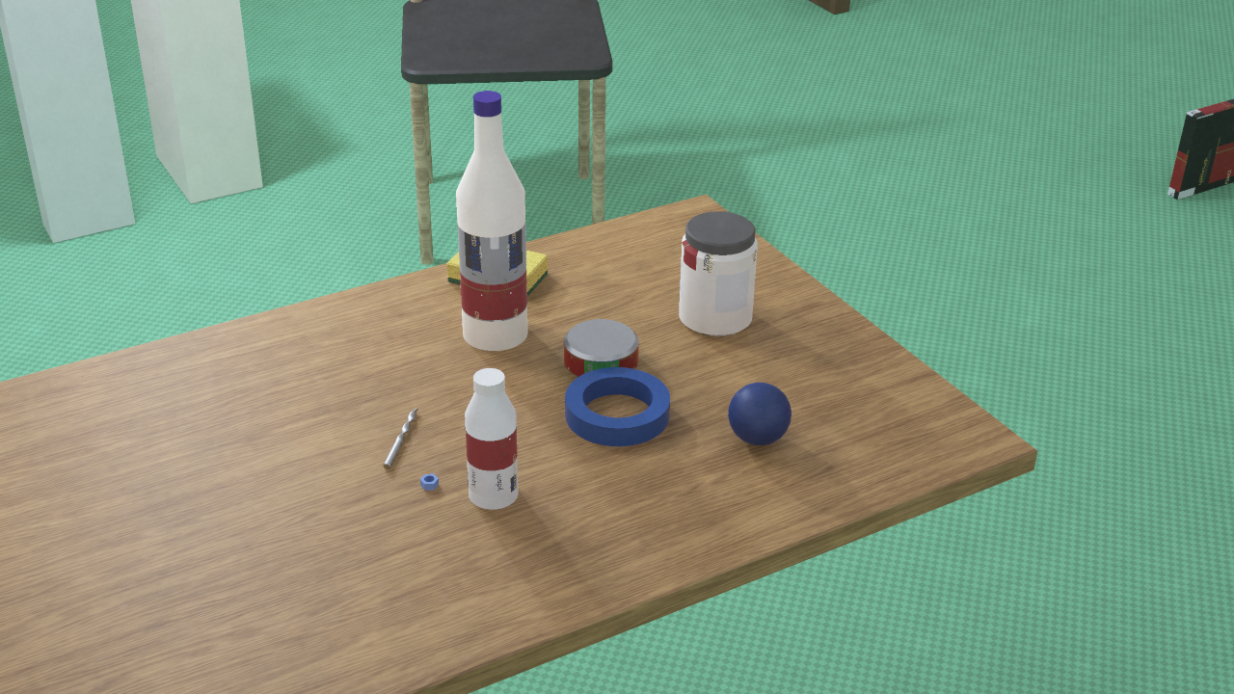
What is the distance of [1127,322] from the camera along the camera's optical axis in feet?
10.818

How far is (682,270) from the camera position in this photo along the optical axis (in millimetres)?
1817

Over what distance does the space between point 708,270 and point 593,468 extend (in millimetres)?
295

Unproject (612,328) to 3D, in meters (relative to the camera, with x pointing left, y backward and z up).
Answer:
(0.005, -1.781, 0.021)

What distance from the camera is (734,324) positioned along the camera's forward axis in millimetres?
1822

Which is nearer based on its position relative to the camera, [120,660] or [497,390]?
[120,660]

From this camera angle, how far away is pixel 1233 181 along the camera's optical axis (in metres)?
3.830

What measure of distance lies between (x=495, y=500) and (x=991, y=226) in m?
2.340

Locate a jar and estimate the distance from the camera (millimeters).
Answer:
(717, 274), 1780 millimeters

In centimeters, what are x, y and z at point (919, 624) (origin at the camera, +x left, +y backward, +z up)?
(-48.9, -253.1, -44.9)

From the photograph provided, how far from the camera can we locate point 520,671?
1.415 meters

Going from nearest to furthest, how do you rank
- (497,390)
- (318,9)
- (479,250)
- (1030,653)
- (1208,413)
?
(497,390) < (479,250) < (1030,653) < (1208,413) < (318,9)

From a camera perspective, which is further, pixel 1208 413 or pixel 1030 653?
pixel 1208 413

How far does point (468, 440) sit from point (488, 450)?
2.4 centimetres

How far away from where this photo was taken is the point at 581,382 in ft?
5.611

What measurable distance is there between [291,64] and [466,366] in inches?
110.32

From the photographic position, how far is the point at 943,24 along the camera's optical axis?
4.662m

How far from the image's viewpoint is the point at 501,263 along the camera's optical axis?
174.0 centimetres
